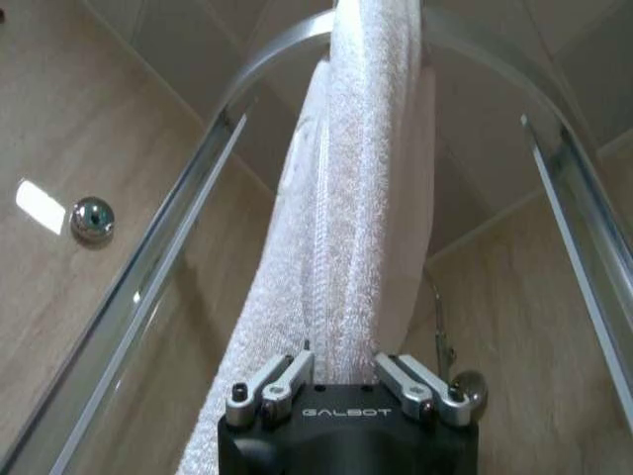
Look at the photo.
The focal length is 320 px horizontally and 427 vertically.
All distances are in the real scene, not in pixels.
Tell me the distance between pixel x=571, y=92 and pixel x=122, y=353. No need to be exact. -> 1106 mm
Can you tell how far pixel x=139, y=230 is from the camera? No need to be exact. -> 867 mm
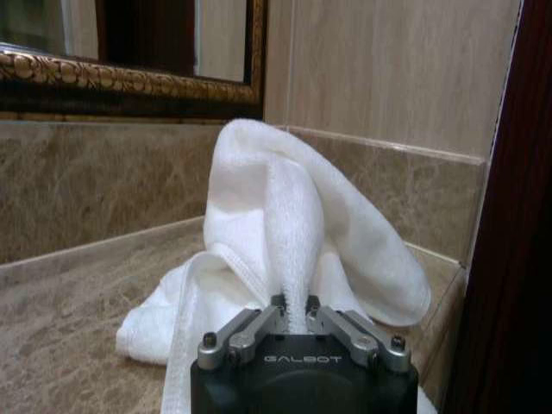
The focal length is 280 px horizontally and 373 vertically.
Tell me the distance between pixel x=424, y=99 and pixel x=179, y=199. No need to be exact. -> 389 mm
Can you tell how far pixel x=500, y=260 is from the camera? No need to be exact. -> 367 mm
